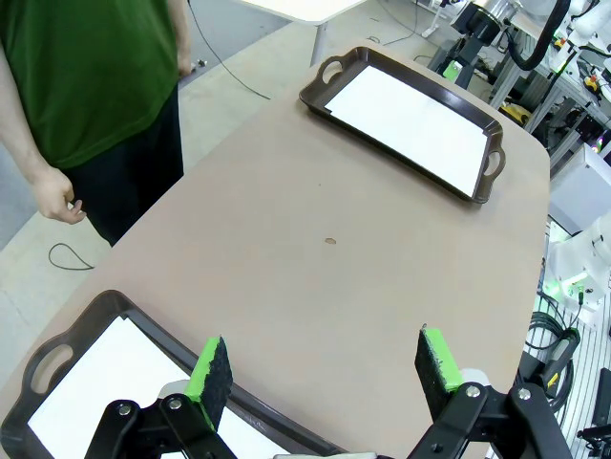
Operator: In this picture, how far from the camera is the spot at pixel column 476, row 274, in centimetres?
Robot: Its depth is about 50.4 centimetres.
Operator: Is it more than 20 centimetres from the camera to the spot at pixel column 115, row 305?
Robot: Yes
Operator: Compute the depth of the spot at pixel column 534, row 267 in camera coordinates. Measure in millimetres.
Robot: Roughly 533 millimetres from the viewpoint.
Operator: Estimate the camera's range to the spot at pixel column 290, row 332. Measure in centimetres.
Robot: Depth: 41.8 centimetres.
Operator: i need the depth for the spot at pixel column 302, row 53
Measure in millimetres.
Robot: It's about 2220 millimetres away.
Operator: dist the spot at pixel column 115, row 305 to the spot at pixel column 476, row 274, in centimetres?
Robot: About 52.4 centimetres, straight-line.
